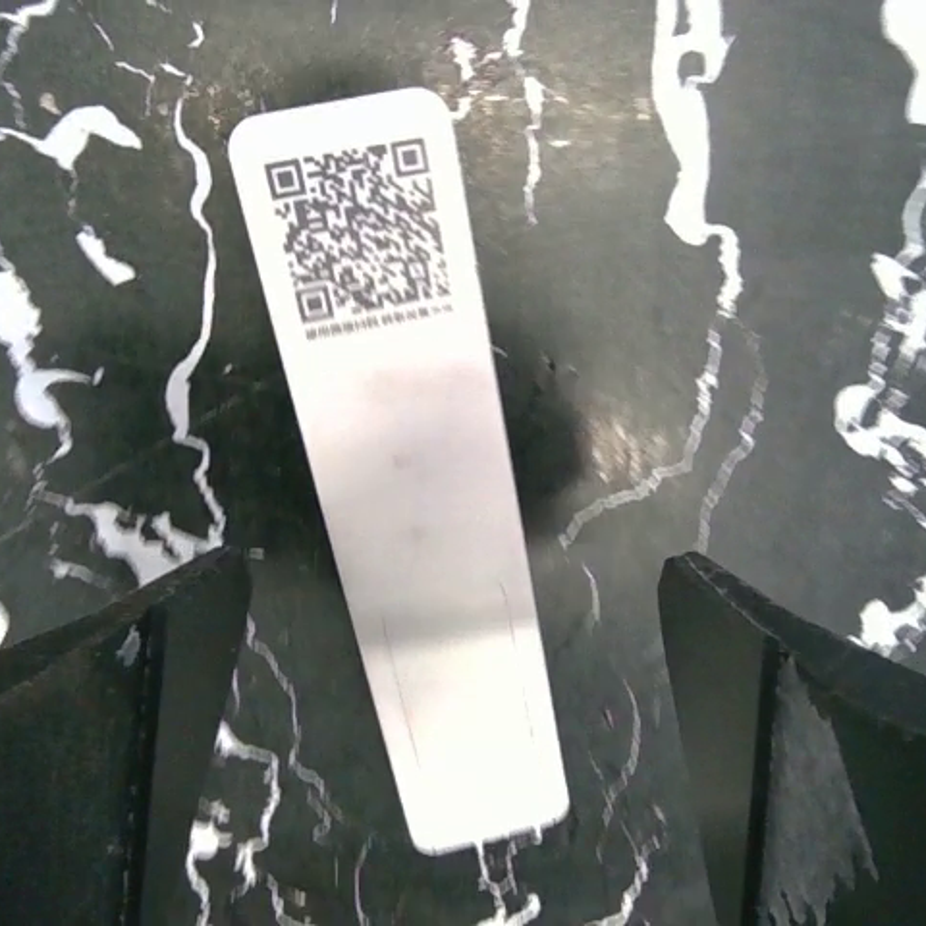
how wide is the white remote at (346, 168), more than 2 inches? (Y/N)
N
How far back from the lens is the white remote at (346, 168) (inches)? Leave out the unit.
5.2
